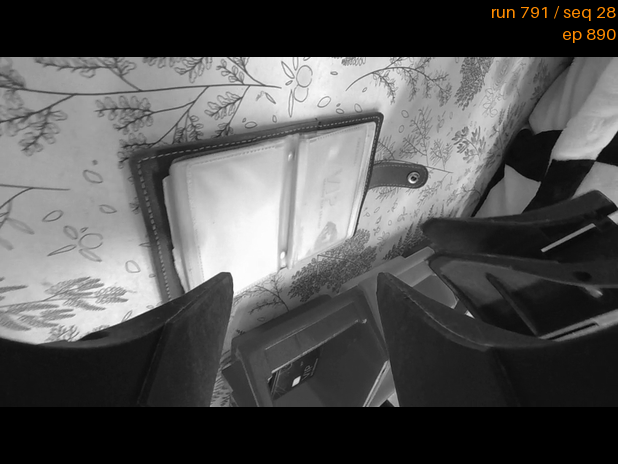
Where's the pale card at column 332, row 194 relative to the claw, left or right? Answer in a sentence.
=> Horizontally, the pale card at column 332, row 194 is offset from the gripper to the right.
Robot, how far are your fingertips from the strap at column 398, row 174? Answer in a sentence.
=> Right now, the strap at column 398, row 174 is 144 mm from the gripper tips.
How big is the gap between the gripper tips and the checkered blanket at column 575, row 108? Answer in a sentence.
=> From the fingertips, the distance to the checkered blanket at column 575, row 108 comes to 388 mm.
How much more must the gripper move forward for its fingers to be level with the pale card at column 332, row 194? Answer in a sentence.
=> Projected onto the approach axis, the distance from the fingertips to the pale card at column 332, row 194 comes to 75 mm.
